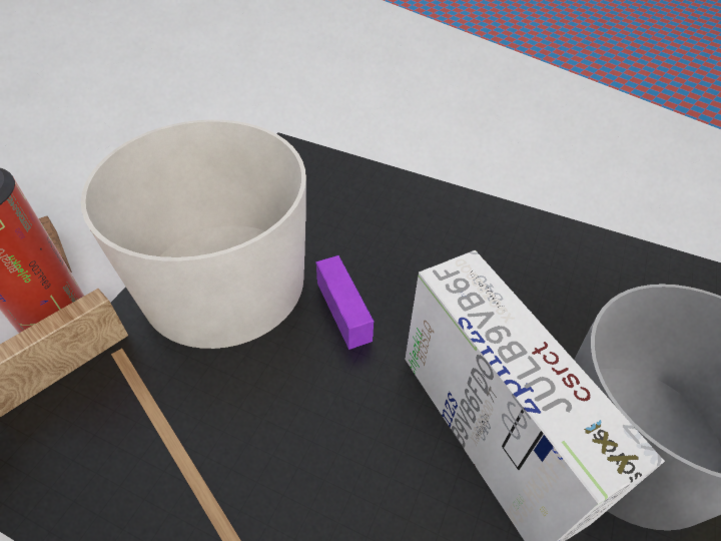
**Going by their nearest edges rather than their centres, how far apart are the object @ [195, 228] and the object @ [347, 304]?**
1.0cm

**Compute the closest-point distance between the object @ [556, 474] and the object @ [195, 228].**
9.3cm

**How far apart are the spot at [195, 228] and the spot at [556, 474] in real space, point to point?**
36.0cm

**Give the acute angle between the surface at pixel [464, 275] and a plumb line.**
90°

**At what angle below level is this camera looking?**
49°

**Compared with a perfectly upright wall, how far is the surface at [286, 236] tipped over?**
4°

